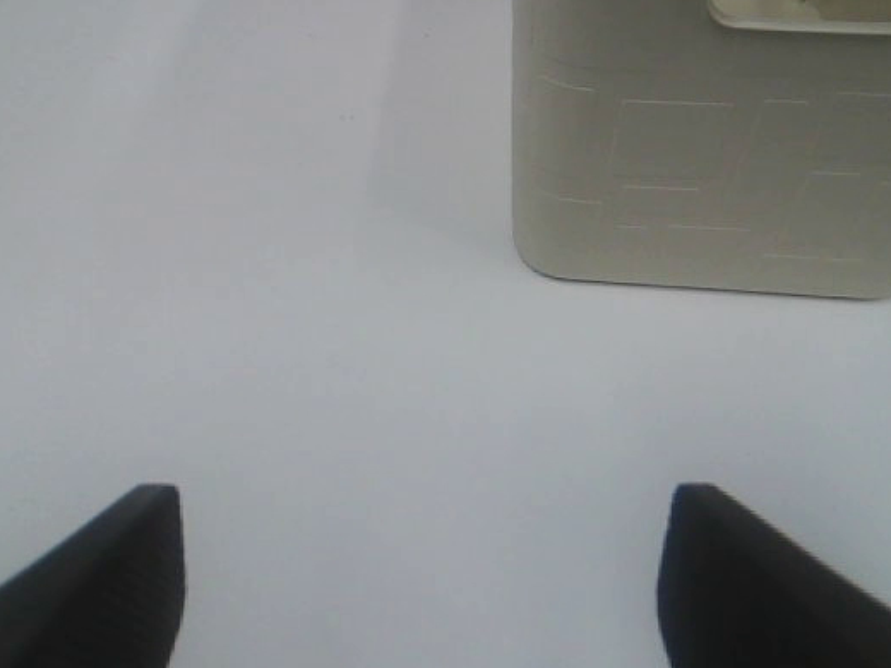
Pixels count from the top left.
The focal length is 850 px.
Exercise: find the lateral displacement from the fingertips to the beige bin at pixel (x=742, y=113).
14.5 cm right
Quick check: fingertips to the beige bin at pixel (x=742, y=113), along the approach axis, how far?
about 27.7 cm
